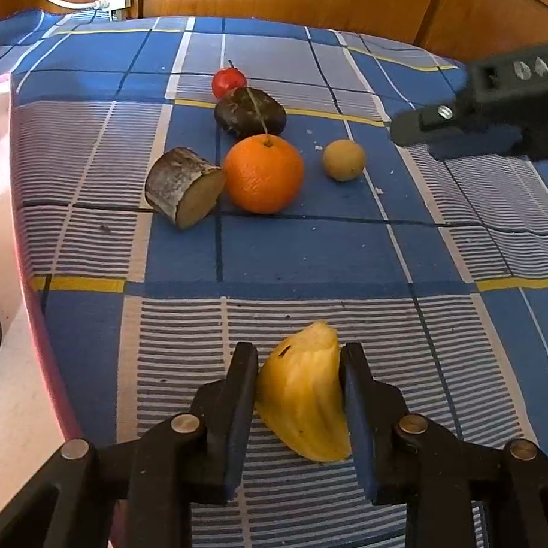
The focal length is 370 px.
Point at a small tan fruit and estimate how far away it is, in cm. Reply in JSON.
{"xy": [343, 160], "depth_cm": 21.0}
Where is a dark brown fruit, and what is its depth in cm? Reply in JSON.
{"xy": [250, 111], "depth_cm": 21.1}
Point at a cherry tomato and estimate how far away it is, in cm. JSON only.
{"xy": [229, 81], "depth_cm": 23.8}
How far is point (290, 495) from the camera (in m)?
0.107
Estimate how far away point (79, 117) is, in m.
0.205
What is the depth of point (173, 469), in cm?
6.1
